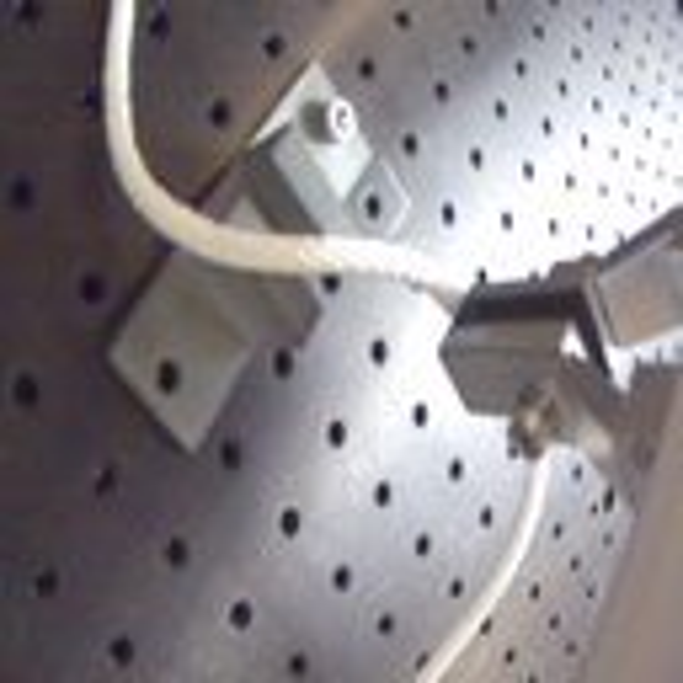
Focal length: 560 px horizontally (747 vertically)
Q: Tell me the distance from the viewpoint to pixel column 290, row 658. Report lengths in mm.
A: 157 mm.
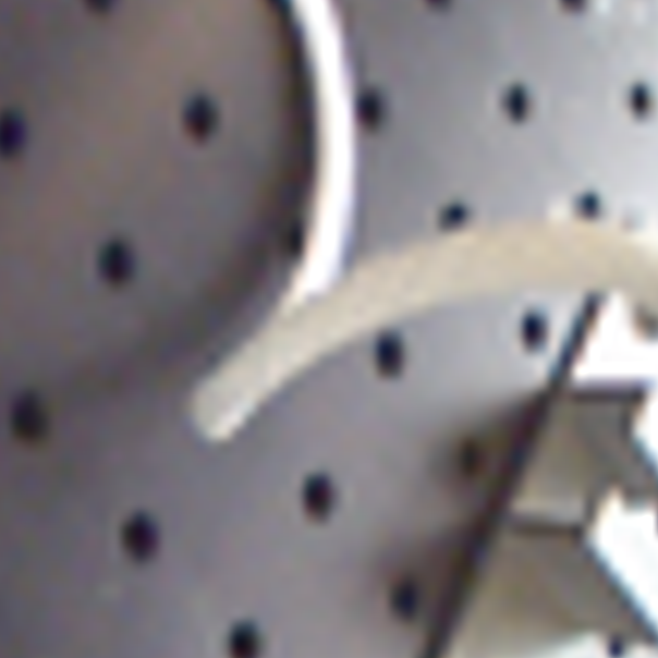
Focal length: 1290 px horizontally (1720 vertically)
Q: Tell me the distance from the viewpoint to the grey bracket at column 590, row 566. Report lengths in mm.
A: 232 mm.
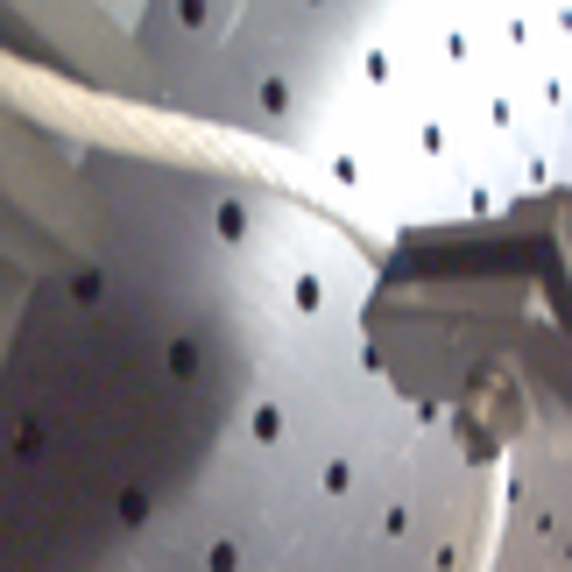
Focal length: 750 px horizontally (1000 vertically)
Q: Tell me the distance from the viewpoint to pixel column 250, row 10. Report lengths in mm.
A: 159 mm.
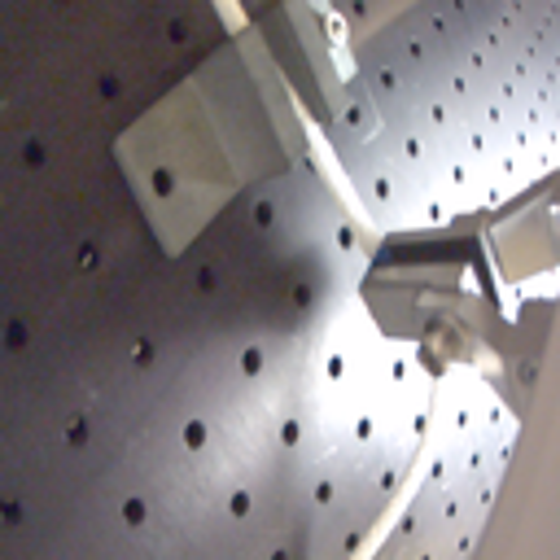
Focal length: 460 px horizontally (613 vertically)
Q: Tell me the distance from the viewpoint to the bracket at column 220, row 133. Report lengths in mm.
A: 126 mm.
